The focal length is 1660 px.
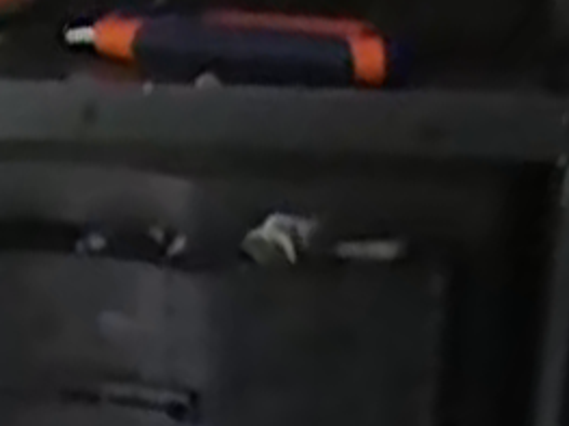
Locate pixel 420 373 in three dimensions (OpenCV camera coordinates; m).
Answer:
(0.056, 0.066, 0.688)

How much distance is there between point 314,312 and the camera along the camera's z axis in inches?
26.10

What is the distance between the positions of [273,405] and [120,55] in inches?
6.55

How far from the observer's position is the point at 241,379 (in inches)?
26.40

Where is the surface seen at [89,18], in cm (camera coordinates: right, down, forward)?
(-8.6, -8.6, 73.3)

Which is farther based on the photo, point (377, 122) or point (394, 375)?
point (394, 375)

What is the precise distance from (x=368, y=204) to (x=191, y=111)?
0.266 feet

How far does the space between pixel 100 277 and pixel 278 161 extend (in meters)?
0.09

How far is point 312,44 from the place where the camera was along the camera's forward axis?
69.7cm

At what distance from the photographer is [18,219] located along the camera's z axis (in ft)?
2.25

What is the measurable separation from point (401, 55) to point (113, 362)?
0.30 m

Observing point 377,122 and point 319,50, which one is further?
point 319,50

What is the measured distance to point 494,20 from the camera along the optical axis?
2.615 feet

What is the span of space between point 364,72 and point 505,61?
0.14 m

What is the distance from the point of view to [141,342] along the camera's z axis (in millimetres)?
668

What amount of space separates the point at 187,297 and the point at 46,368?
0.07 m

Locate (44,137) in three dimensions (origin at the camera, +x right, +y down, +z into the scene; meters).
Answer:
(-0.093, -0.029, 0.641)

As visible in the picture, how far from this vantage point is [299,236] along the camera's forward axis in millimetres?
655

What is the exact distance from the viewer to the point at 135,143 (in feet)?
2.09

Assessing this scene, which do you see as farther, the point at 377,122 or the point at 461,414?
the point at 461,414

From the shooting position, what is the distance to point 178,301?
0.66m
